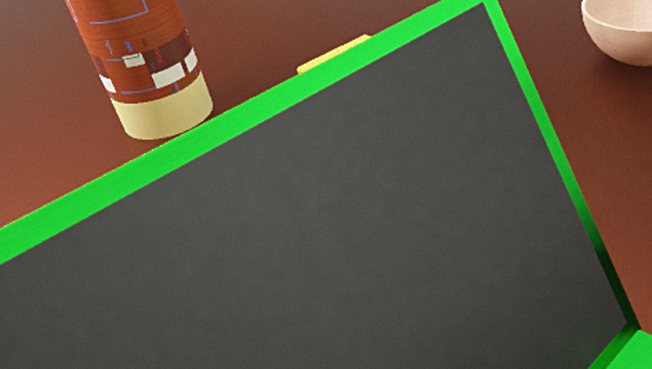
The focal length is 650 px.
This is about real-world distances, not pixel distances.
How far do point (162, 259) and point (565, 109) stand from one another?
0.428m

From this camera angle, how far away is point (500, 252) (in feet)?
0.981

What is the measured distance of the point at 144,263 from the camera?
0.228 metres

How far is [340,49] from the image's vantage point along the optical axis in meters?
0.677

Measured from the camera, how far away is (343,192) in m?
0.263

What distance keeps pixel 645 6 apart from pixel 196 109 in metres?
0.466

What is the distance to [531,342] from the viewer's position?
30.4cm

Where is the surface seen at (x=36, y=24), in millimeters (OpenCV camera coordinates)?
(-412, -232, 1010)

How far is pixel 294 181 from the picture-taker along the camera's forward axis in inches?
10.01

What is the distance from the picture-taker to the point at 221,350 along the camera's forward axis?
9.37 inches

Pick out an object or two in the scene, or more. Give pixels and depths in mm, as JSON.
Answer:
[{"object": "bowl", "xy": [648, 14], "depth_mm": 625}]

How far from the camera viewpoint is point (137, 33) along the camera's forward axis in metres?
0.598

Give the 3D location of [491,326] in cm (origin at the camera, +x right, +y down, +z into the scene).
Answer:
(7.6, 6.6, 29.4)
